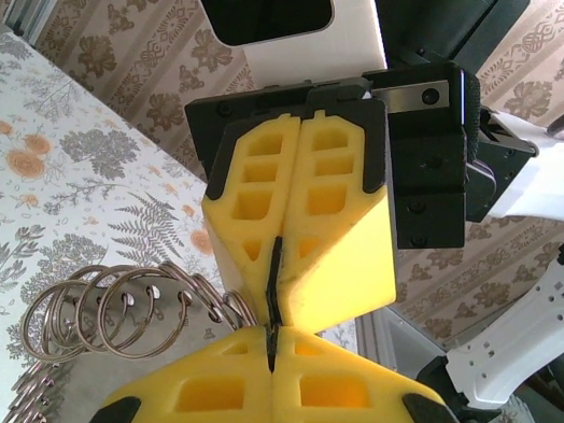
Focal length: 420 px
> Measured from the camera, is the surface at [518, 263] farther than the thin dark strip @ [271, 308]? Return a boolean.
True
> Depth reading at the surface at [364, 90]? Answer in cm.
13.6
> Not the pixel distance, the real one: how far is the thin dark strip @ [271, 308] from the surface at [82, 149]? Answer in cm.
51.6
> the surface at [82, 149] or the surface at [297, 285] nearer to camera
surface at [297, 285]
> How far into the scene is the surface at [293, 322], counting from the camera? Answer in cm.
9.6
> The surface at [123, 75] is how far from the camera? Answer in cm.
68.3
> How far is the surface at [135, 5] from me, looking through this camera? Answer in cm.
62.6
